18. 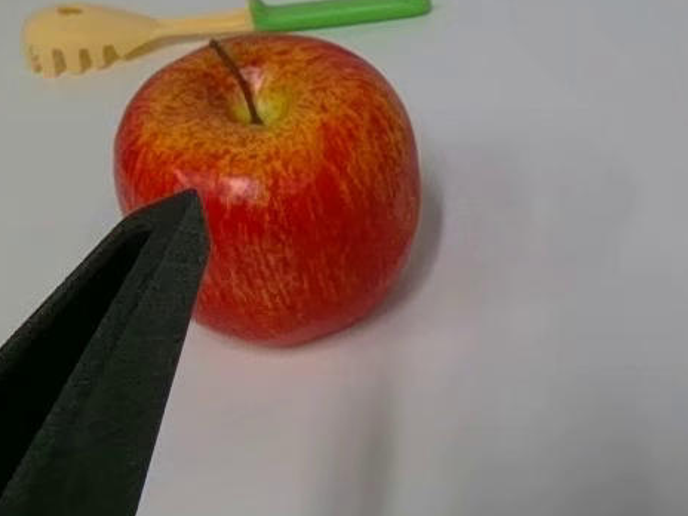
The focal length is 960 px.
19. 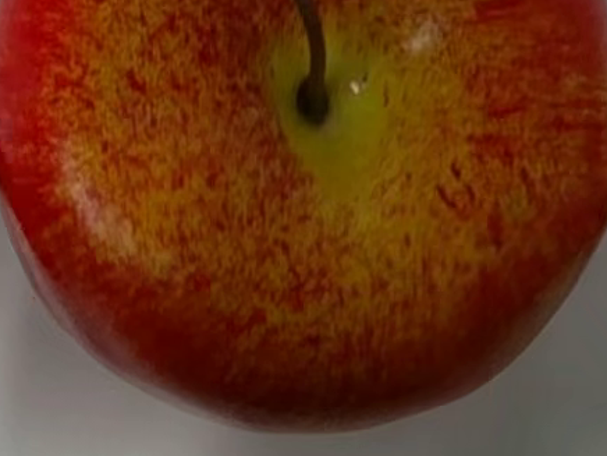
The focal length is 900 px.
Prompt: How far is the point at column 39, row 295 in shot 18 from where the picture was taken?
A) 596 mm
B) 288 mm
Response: B) 288 mm

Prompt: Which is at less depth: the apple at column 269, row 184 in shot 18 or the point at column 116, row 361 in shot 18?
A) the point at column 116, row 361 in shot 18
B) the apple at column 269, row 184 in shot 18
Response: A) the point at column 116, row 361 in shot 18

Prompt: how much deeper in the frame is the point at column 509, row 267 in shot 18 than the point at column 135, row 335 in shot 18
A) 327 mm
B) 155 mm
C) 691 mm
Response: B) 155 mm

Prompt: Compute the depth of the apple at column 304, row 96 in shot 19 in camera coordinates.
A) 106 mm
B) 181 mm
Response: A) 106 mm

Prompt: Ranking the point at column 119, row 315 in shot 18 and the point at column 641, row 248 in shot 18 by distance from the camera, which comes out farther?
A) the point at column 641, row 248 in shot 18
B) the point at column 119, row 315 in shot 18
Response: A) the point at column 641, row 248 in shot 18

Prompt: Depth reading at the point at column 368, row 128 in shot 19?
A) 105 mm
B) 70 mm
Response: A) 105 mm

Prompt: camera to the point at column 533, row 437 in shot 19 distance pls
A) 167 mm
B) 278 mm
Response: A) 167 mm

